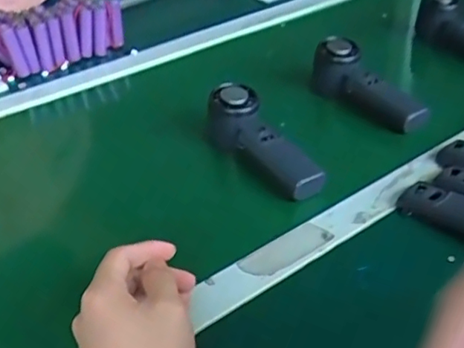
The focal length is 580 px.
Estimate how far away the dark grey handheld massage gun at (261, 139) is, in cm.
60.4
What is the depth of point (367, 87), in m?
0.689
